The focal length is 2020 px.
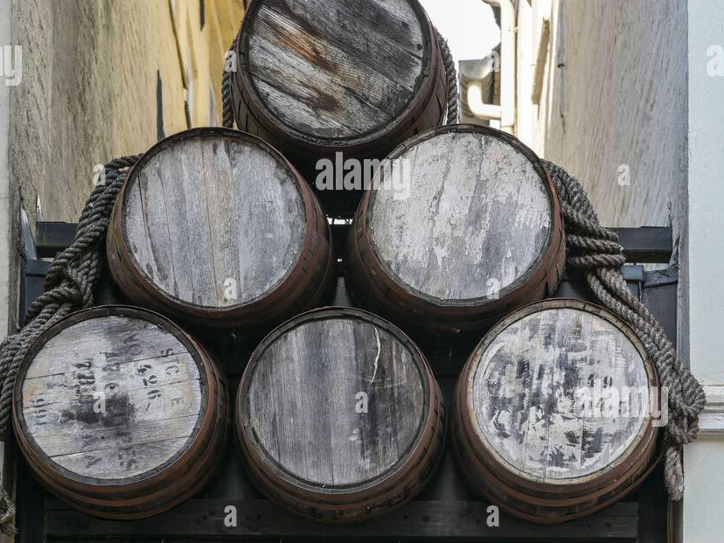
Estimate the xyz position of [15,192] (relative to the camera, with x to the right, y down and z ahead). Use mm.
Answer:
(-1251, -284, 7281)

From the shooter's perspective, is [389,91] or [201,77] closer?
[389,91]

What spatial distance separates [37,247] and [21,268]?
0.19 metres

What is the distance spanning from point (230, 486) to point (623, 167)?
378 centimetres

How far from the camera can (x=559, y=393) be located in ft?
21.7

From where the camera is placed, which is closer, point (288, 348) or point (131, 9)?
point (288, 348)

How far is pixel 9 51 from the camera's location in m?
7.33

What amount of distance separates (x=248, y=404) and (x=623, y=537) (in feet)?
4.40

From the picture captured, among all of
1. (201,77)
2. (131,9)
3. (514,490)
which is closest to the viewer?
(514,490)

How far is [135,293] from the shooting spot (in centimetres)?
690

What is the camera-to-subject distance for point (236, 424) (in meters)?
6.67

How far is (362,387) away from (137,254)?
92 cm

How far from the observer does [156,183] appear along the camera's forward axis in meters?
7.00

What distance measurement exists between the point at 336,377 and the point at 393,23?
4.83ft

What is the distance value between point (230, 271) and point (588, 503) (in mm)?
1431

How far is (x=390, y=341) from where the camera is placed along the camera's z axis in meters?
6.68

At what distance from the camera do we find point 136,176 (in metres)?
7.01

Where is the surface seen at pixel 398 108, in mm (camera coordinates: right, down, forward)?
(131, -586, 7260)

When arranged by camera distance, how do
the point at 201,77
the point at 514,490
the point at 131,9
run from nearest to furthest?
the point at 514,490, the point at 131,9, the point at 201,77

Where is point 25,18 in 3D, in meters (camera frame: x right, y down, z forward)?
(-1.29, -0.97, 7.70)

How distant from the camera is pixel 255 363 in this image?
6687mm

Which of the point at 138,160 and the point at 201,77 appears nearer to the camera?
the point at 138,160

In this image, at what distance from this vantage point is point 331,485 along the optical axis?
21.4ft
